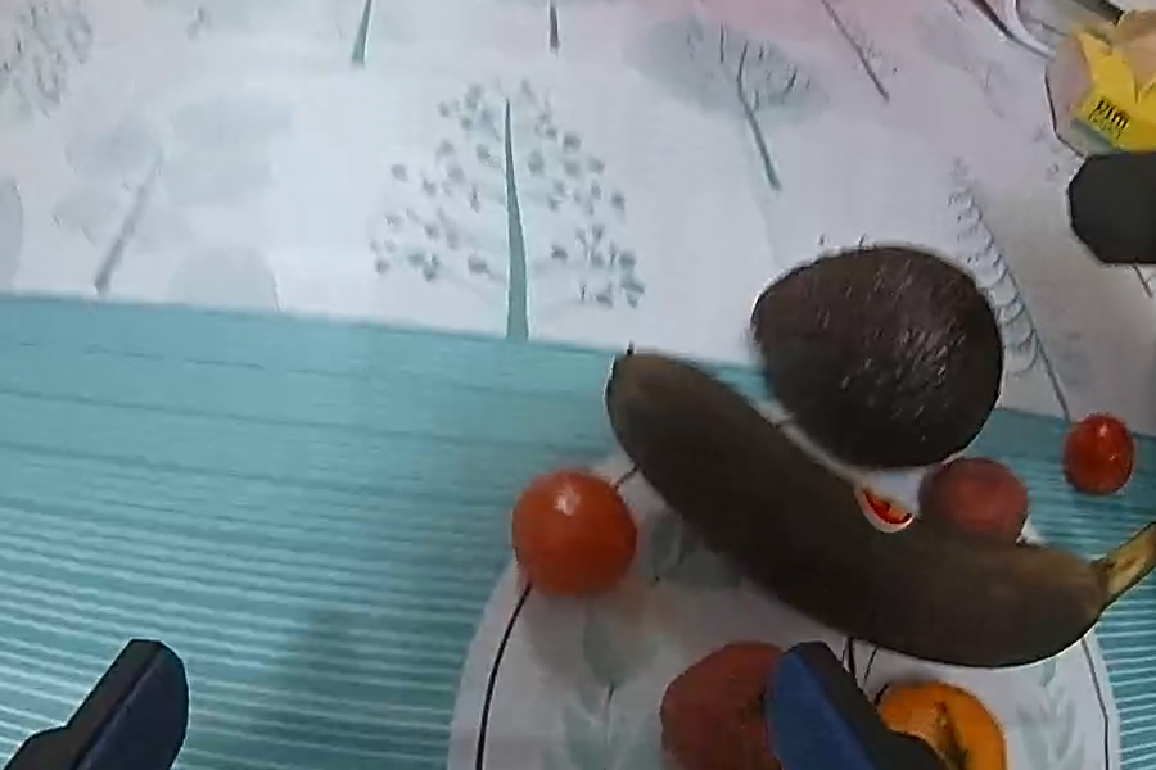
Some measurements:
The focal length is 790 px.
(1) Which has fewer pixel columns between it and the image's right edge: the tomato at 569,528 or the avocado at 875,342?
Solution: the avocado
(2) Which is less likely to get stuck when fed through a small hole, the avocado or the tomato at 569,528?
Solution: the tomato
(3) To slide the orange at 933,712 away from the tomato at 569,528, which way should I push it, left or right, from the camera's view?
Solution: right
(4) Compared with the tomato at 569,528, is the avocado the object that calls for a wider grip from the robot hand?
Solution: yes
